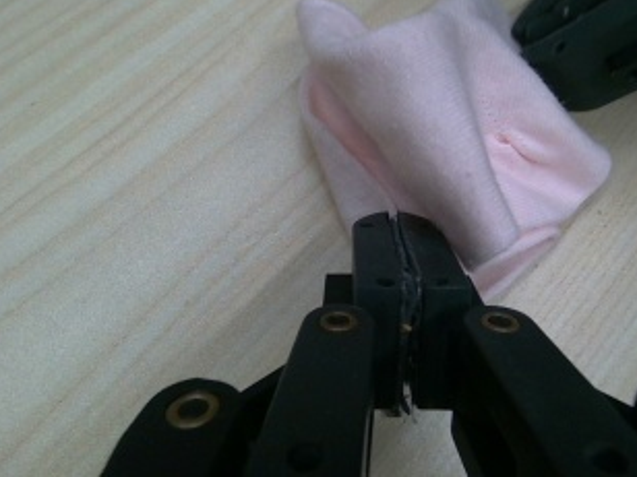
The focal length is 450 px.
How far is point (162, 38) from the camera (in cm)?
12.7
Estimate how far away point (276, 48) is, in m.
0.129
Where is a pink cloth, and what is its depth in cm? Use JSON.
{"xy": [449, 141], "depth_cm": 7.7}
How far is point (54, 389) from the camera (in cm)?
9.9
